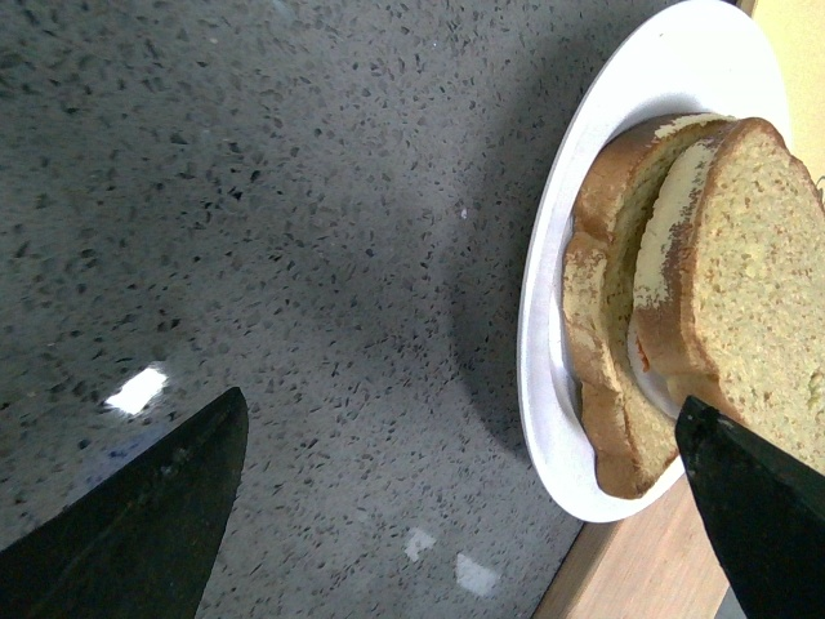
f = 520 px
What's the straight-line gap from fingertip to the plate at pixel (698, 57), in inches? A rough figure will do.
It measures 6 inches.
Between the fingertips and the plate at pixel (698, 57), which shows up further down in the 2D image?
The fingertips are further down in the 2D image.
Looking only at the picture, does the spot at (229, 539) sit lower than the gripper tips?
Yes.
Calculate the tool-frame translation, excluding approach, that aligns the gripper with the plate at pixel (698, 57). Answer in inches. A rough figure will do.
You'd move 4 inches to the right and 2 inches up.
